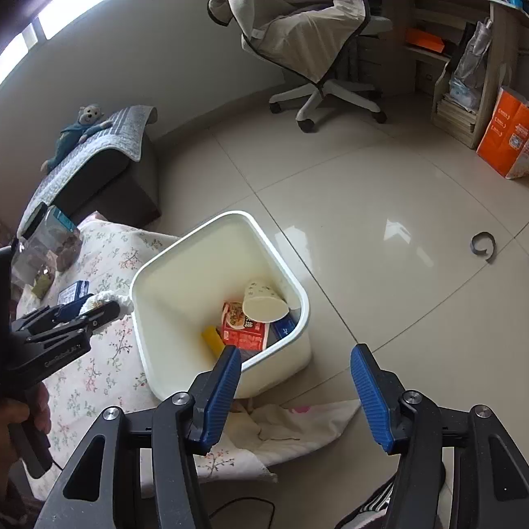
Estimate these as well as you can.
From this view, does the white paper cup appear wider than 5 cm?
yes
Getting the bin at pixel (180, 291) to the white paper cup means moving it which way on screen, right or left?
right
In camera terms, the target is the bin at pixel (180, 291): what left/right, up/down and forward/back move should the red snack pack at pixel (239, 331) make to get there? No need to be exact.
left 10 cm / up 7 cm / back 4 cm
